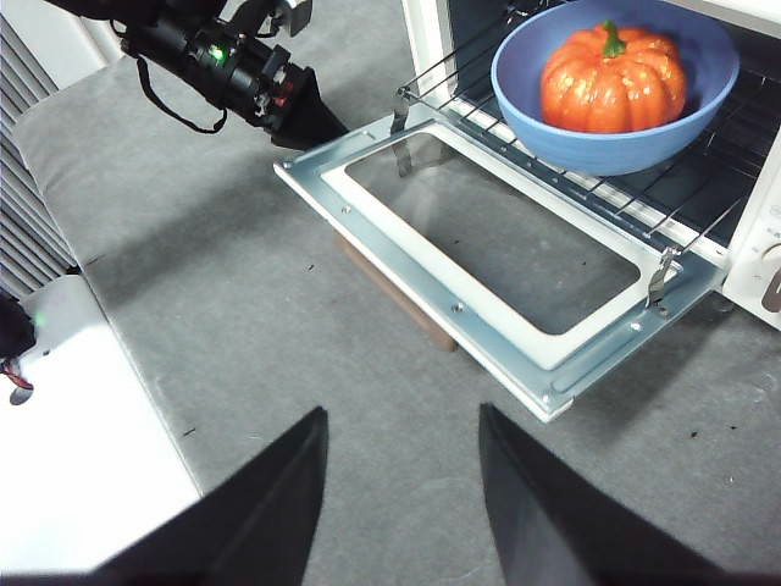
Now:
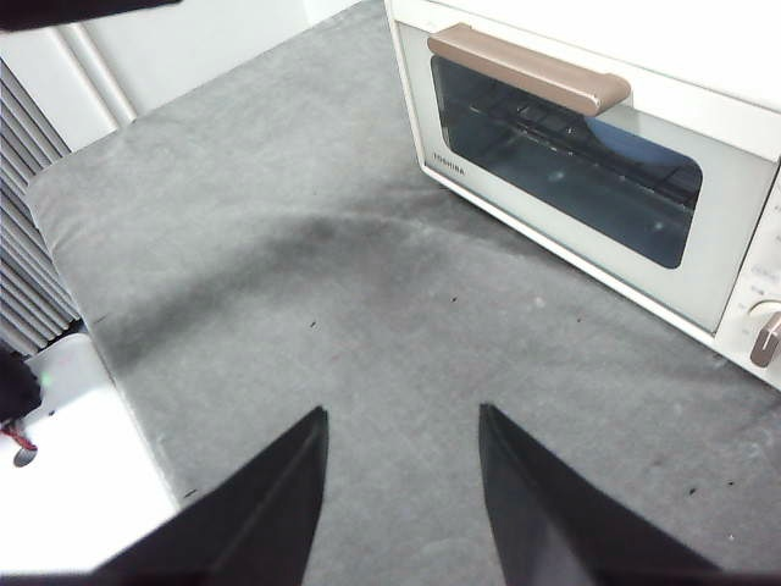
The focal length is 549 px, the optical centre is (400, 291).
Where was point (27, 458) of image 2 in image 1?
[23, 396]
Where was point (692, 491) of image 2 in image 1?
[694, 434]
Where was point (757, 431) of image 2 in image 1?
[762, 376]
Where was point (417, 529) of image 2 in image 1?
[417, 468]
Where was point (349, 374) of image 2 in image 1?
[349, 317]
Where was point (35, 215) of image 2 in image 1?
[25, 155]
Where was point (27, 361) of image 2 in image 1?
[20, 303]
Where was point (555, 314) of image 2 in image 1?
[560, 258]
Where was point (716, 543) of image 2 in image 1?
[716, 485]
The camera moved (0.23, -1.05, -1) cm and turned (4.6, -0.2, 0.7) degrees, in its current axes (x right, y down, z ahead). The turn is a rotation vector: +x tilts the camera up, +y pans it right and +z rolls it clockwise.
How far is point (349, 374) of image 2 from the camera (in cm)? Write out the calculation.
In image 1: (349, 317)
Lens distortion: small
With the camera's turn undone = (349, 317) rotated by (-4.6, 0.2, -0.7) degrees = (351, 362)
Parallax in y = 362 - 374 = -12 px
Pixels from centre = 362 - 291 = 71 px
Depth = (focal length · move down - pixels from centre · move ahead) / parallax = (549 · (-1.05) - 71 · (-1)) / (-12) = (-576.45 - (-71)) / (-12) = -505.45 / (-12) = 42.1 cm
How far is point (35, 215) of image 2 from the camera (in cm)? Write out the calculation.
In image 1: (25, 155)
Lens distortion: small
With the camera's turn undone = (25, 155) rotated by (-4.6, 0.2, -0.7) degrees = (32, 206)
Parallax in y = 206 - 215 = -9 px, too small to triangulate
Estimated depth ≈ 65.6 cm
